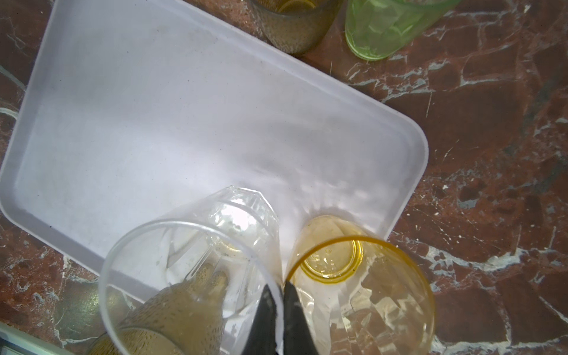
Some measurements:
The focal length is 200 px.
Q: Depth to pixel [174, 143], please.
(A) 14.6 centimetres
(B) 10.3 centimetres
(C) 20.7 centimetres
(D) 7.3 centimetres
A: (C) 20.7 centimetres
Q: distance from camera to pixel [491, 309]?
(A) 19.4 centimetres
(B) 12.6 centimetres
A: (A) 19.4 centimetres
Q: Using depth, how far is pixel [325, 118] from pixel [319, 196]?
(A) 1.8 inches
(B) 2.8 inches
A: (B) 2.8 inches
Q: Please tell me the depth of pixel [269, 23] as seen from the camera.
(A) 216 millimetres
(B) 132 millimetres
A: (B) 132 millimetres
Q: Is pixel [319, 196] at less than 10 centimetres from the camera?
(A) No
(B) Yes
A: (A) No
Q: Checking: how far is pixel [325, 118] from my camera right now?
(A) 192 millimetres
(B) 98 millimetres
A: (A) 192 millimetres
